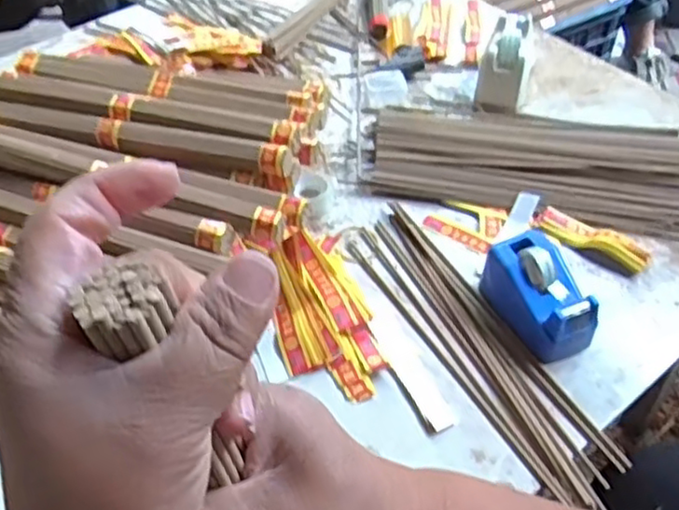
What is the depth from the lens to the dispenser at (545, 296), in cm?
56.4
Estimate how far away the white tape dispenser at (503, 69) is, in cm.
78.3
